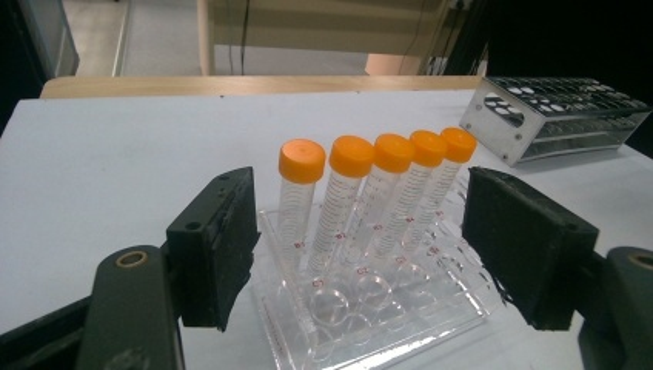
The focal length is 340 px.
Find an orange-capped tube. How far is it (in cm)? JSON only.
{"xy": [302, 158], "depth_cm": 14.8}
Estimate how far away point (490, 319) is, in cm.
24.4
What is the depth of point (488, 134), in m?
0.439
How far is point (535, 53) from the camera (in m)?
1.276
